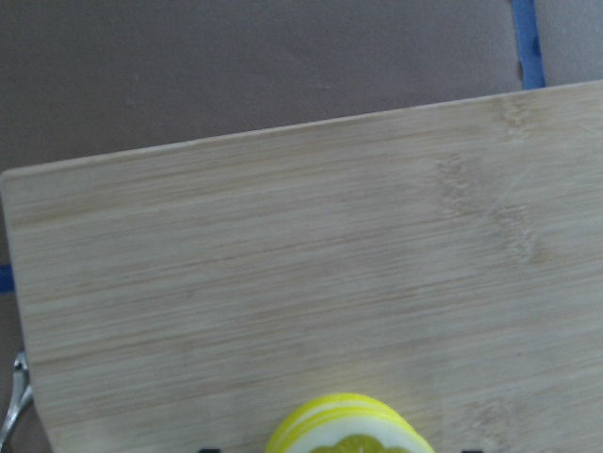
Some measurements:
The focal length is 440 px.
* **the spot at pixel x=189, y=250 depth from viewpoint:** 161 mm
* **the spot at pixel x=538, y=247 / the spot at pixel x=79, y=224 distance:** 176 mm
* **Distance (the spot at pixel x=578, y=391, the spot at pixel x=113, y=349):** 183 mm
* **distance between the spot at pixel x=243, y=56 and the spot at pixel x=189, y=250:** 84 mm
* **the spot at pixel x=243, y=56 camera range:** 181 mm
